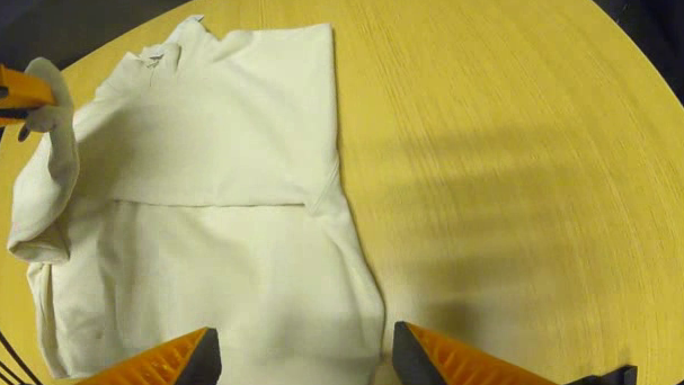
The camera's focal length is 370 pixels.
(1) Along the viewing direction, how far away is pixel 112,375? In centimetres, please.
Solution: approximately 9.0 centimeters
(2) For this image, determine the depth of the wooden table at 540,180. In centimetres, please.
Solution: approximately 27.9 centimeters
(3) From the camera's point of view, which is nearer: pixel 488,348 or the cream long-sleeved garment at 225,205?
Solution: pixel 488,348
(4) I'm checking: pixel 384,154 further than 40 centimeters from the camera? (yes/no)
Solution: no
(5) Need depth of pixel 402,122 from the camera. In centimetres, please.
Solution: approximately 33.6 centimeters
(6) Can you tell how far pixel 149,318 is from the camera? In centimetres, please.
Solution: approximately 30.7 centimeters
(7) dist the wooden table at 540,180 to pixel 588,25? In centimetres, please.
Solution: approximately 25.2 centimeters
